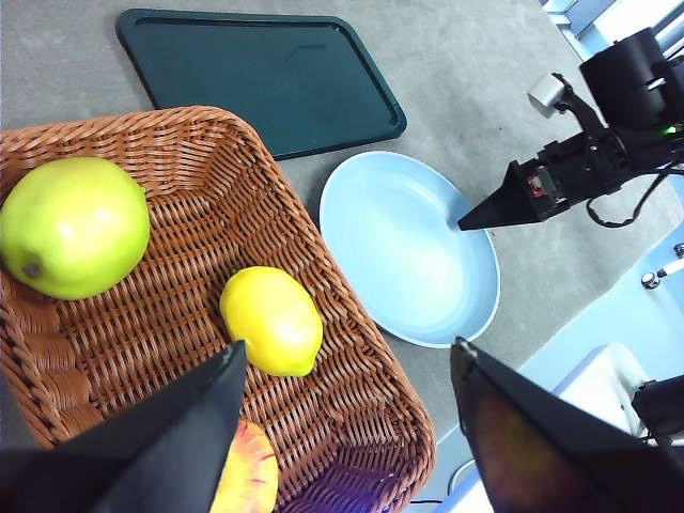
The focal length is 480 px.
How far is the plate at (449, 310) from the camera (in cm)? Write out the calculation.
True span ≈ 20.1 cm
Opposite edges: (353, 156), (469, 337)
Apparent span = sqrt((469 - 353)^2 + (337 - 156)^2) = 215 px
Distance from the camera = focal length * true span / apparent span = 480 * 20.1 / 215 = 44.9 cm
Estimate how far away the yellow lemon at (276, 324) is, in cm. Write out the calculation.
True span ≈ 7.8 cm
Opposite edges: (235, 273), (311, 368)
Apparent span = sqrt((311 - 235)^2 + (368 - 273)^2) = 122 px
Distance from the camera = focal length * true span / apparent span = 480 * 7.8 / 122 = 30.7 cm
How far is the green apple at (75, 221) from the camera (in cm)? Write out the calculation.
True span ≈ 7.8 cm
Opposite edges: (75, 157), (75, 299)
Apparent span = 299 - 157 = 142 px
Distance from the camera = focal length * true span / apparent span = 480 * 7.8 / 142 = 26.4 cm
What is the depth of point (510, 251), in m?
0.553
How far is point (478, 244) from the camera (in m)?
0.515
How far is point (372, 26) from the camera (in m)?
0.610
